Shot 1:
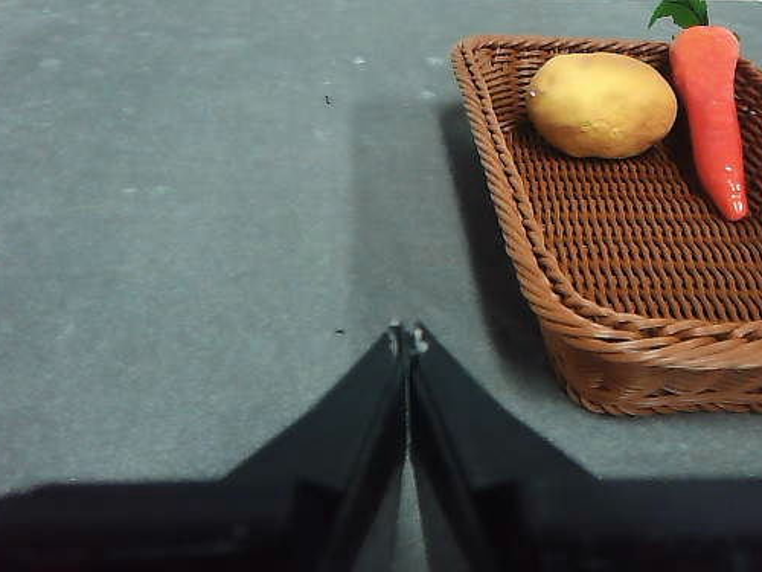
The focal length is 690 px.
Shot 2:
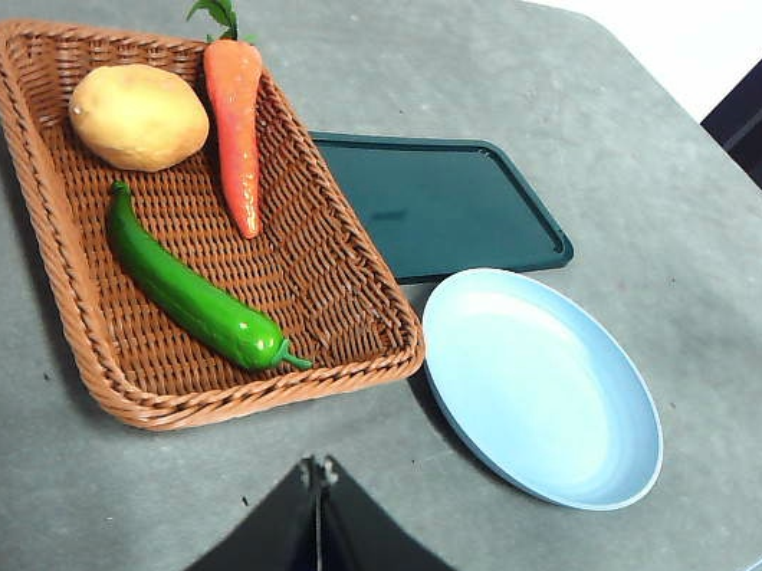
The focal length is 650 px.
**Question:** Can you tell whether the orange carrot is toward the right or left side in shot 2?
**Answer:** left

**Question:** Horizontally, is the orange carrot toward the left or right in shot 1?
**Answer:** right

